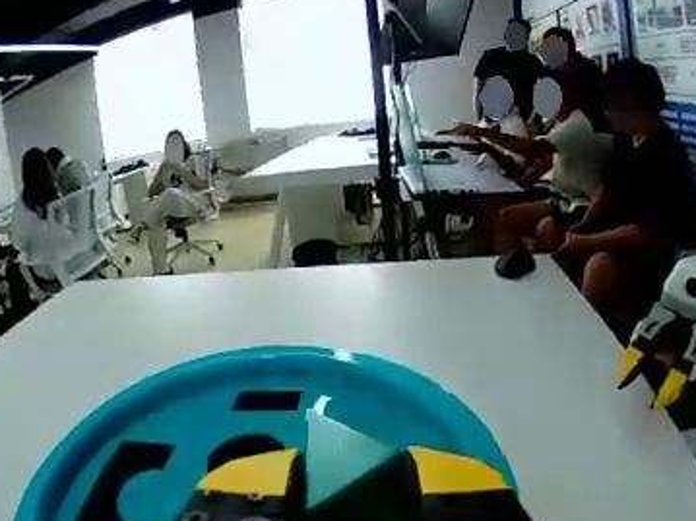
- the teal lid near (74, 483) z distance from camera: 13 cm
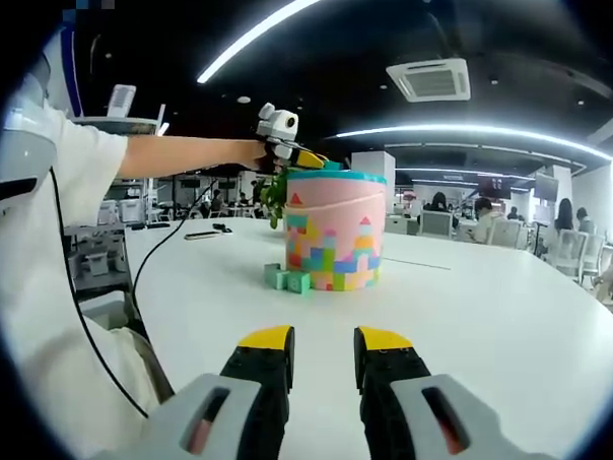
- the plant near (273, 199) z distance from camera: 86 cm
